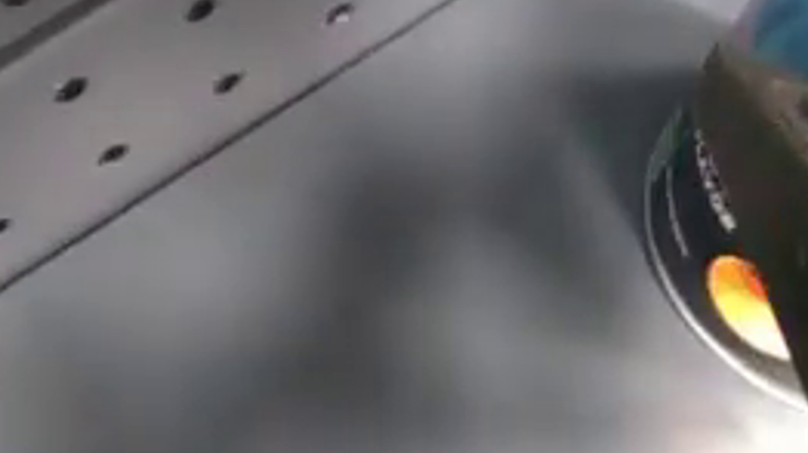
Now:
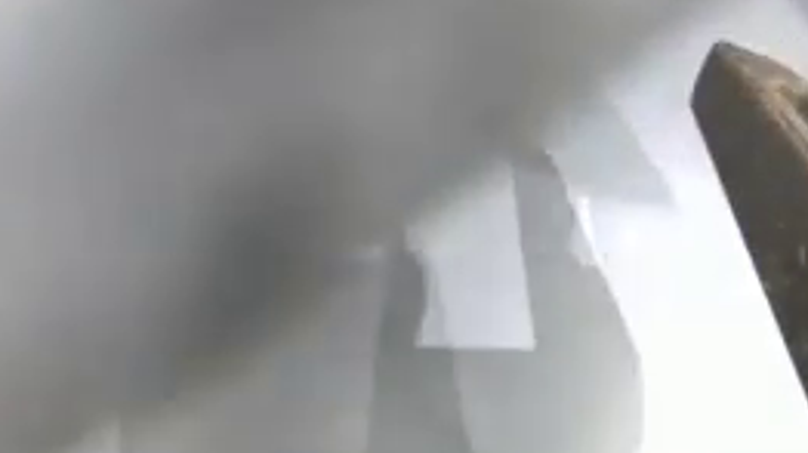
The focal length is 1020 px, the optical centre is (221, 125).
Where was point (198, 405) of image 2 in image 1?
out of view
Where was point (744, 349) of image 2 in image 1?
out of view
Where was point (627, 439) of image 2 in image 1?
out of view
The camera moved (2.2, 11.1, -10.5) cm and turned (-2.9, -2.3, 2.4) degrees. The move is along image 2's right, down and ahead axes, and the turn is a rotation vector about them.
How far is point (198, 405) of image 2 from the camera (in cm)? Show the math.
Match in image 1: out of view, so can't triangulate
Depth by eye ~ 21.7 cm
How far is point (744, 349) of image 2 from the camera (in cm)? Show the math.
Match in image 1: out of view, so can't triangulate
Depth by eye ~ 19.8 cm
